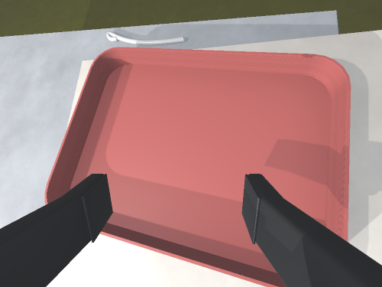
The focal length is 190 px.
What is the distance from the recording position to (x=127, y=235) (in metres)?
0.183

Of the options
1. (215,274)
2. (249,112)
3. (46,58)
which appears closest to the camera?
(215,274)

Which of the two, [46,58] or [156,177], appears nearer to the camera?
[156,177]

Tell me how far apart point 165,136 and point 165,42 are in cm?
13.7

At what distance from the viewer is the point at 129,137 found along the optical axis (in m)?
0.233

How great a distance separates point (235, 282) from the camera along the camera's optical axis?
0.175 meters

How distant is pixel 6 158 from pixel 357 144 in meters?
0.439

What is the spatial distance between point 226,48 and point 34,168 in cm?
30.5

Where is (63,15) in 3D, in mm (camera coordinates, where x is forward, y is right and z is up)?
(1391, -958, 961)

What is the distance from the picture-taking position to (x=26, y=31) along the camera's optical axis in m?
1.423

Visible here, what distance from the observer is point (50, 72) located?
0.295m

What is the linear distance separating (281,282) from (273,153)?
0.112 metres

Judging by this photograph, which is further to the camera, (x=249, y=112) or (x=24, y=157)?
(x=24, y=157)

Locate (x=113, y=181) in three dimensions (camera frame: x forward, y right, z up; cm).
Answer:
(22.2, -9.2, -4.5)

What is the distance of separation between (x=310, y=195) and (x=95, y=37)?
14.38 inches

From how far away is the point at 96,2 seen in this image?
1.355 metres

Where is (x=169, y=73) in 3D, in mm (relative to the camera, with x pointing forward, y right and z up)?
(246, -28, 92)

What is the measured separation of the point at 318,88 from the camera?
20.3 centimetres

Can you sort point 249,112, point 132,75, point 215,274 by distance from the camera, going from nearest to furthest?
point 215,274
point 249,112
point 132,75

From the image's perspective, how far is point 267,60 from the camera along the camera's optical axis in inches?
7.93

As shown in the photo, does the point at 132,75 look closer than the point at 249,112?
No

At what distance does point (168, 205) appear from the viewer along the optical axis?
0.202 meters
